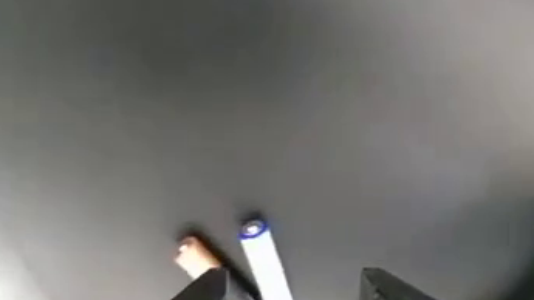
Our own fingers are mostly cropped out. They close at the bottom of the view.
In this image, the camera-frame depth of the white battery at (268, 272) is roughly 17 centimetres.
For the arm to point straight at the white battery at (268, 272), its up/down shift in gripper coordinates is 3 centimetres down.
